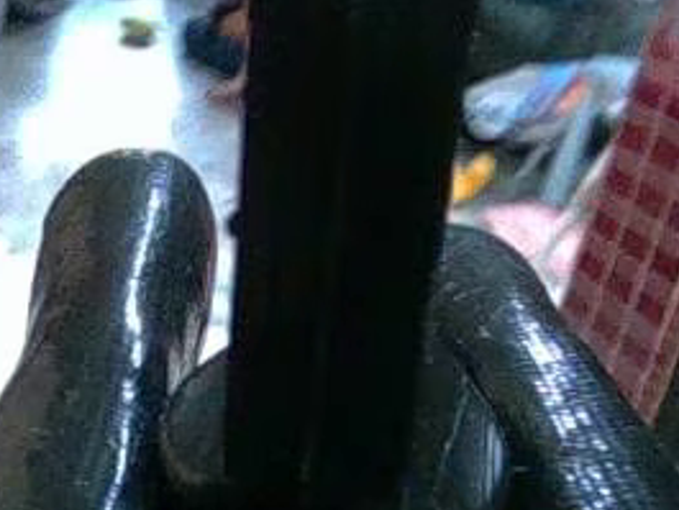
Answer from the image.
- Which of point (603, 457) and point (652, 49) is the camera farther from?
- Point (652, 49)
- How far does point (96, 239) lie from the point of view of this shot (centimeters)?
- ~8.3 centimetres
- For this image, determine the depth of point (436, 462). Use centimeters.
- ~6.3 centimetres
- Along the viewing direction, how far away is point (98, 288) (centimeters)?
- ~7.6 centimetres
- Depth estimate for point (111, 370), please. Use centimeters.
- ~6.8 centimetres
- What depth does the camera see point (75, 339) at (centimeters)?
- ~7.1 centimetres
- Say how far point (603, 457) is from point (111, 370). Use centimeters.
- ~3.1 centimetres
